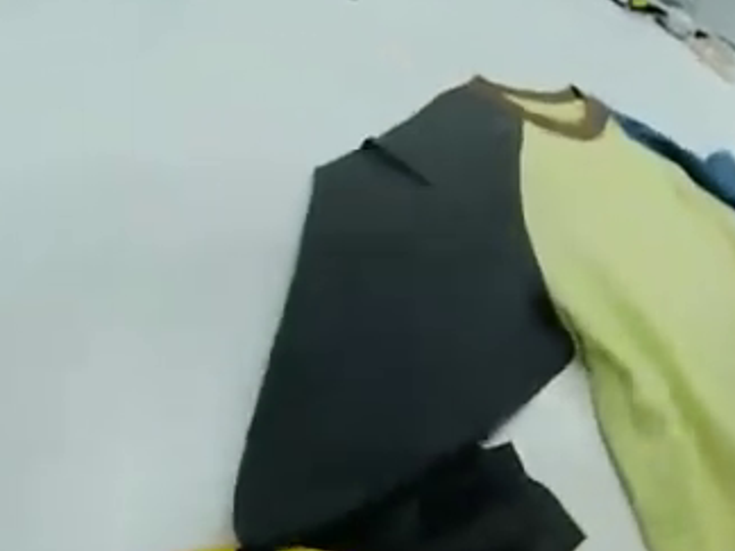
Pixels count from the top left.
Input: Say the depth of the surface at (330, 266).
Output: 18.6 cm
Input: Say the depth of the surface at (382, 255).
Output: 19.3 cm
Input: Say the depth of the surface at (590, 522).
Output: 15.6 cm
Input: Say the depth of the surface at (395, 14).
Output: 41.4 cm
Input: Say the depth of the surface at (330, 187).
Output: 22.1 cm
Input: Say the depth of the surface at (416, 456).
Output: 14.2 cm
